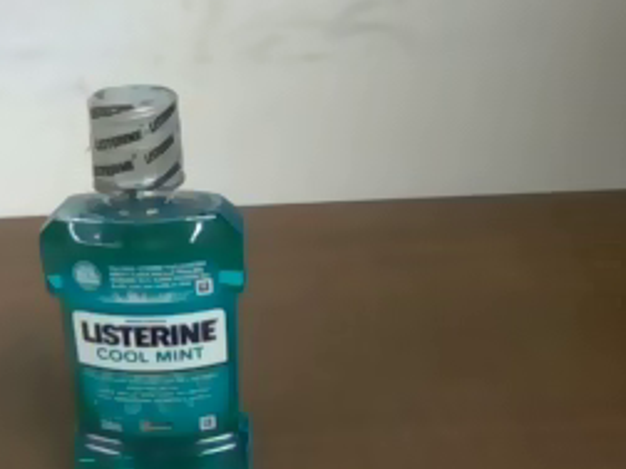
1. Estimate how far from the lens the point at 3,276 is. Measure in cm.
It's about 52.6 cm away.
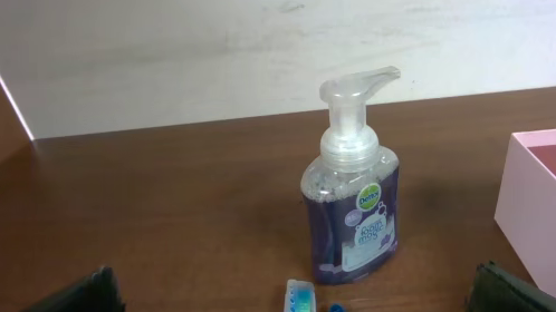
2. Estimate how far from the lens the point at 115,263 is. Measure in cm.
It's about 36.8 cm away.
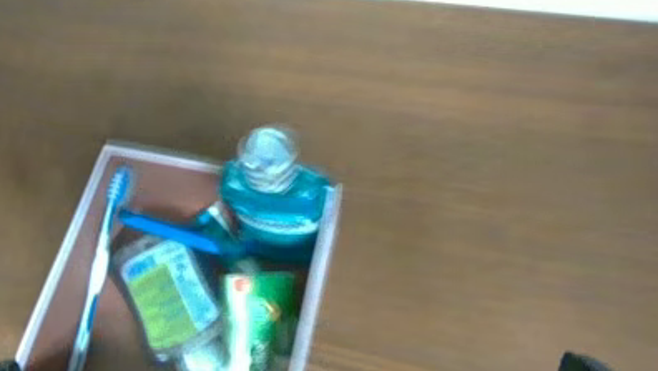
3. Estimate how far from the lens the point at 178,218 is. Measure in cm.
It's about 47.9 cm away.
